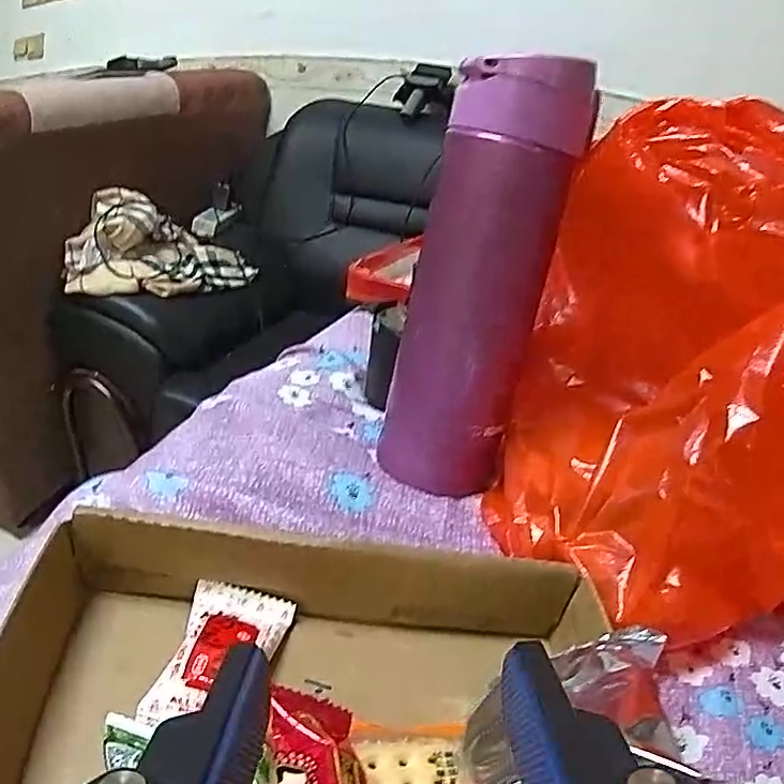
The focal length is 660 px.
Want the purple flask closer to the image centre? Push it from which side, right or left?
A) left
B) right
B
For a person standing where the camera is and facing the same way, which hand, right or left, is farther from the bulky red plastic bag at column 713, row 438?
A) right
B) left
B
